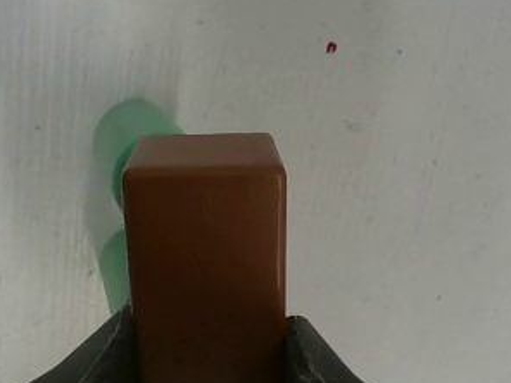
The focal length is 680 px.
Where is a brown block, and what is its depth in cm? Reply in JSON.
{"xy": [204, 197], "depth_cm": 12.0}
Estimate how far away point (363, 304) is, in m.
0.30
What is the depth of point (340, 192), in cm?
27.6
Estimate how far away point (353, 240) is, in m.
0.28
